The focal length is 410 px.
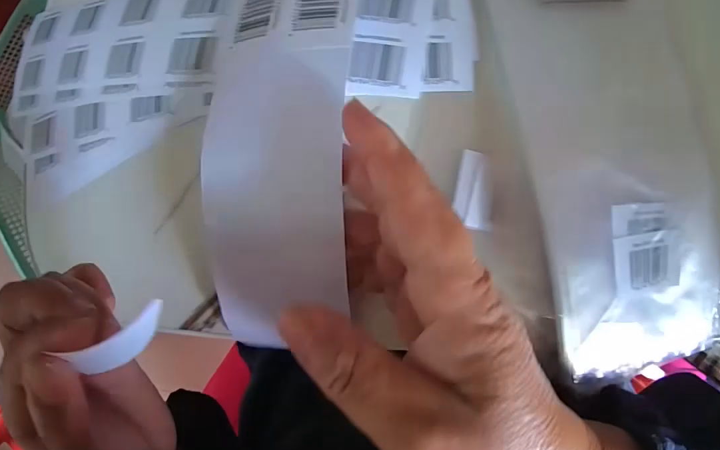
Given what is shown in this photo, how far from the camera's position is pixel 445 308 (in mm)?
109

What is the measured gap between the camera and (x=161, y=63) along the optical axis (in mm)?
180

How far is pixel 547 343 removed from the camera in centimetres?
18.1

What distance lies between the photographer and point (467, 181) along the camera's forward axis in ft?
0.583

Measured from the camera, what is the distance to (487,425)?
0.318 ft

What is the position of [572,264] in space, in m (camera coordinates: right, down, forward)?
(0.092, 0.017, 0.160)

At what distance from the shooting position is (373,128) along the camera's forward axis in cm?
12.9

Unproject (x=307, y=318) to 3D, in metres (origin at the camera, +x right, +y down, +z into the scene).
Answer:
(-0.016, 0.028, 0.122)

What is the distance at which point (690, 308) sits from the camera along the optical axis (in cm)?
16.1

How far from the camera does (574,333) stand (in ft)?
0.522

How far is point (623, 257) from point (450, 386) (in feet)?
0.367

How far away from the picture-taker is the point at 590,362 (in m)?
0.161

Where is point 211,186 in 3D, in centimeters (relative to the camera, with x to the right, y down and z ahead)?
(-6.2, -1.6, 16.3)
